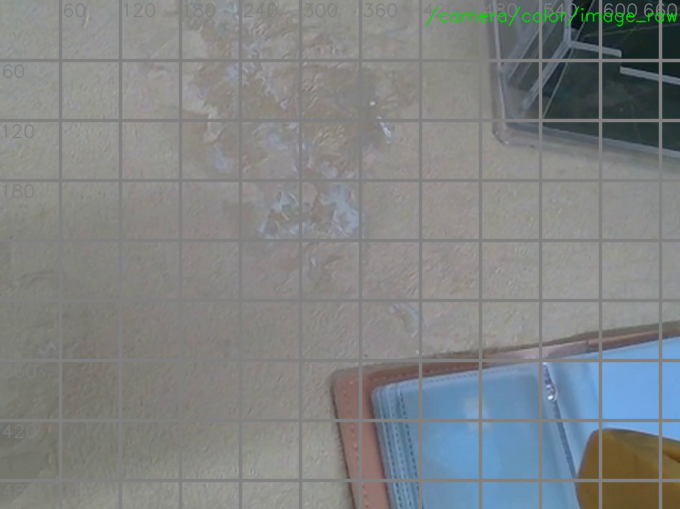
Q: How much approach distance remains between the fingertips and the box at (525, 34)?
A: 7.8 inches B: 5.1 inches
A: A
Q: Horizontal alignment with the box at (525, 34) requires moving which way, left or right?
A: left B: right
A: B
